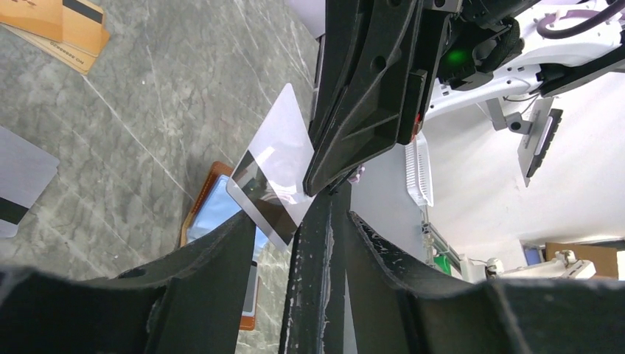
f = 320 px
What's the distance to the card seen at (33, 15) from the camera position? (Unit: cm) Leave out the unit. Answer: 25
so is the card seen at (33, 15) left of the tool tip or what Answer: yes
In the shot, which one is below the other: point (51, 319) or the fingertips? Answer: point (51, 319)
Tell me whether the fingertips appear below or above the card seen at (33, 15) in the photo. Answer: below
